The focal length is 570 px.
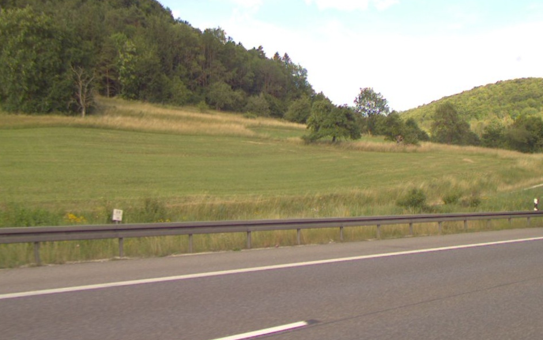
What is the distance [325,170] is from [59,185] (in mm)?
31645

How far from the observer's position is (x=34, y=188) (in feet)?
121

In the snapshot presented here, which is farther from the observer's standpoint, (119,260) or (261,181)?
(261,181)

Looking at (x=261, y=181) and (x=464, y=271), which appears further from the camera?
(x=261, y=181)

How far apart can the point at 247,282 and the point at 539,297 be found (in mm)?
4382

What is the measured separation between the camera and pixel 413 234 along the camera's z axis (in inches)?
803

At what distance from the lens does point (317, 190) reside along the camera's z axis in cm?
4766

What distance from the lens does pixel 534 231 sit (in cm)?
2262

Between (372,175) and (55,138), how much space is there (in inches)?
1419

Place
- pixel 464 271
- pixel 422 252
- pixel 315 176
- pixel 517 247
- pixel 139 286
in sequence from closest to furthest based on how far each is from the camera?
pixel 139 286 → pixel 464 271 → pixel 422 252 → pixel 517 247 → pixel 315 176

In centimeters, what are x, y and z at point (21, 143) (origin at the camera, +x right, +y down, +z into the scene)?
(-2703, -273, 6045)

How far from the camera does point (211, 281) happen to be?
9.51m

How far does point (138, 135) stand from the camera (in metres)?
78.5

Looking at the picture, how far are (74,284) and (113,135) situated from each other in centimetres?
6723

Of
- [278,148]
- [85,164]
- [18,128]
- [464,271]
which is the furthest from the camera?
[278,148]

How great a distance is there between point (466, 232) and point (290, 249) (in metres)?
9.74

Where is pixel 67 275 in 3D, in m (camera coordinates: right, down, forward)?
(-3.65, 1.80, 9.99)

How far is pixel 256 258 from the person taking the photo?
42.4 ft

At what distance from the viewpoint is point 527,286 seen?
9.33 m

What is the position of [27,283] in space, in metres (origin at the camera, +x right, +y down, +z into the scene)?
(-3.98, 1.78, 9.07)

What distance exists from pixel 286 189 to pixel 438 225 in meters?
25.4

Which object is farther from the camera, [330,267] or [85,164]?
[85,164]

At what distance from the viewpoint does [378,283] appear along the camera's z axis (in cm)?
945
